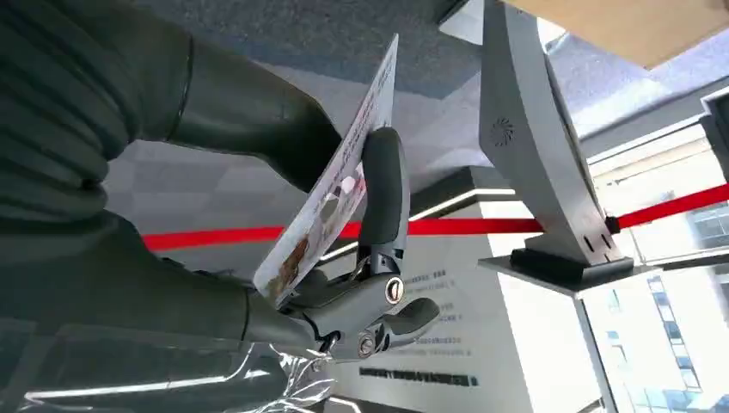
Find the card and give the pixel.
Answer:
(331, 194)

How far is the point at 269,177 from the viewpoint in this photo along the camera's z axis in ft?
8.669

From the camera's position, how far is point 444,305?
348.2 centimetres

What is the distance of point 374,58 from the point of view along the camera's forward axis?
1574mm
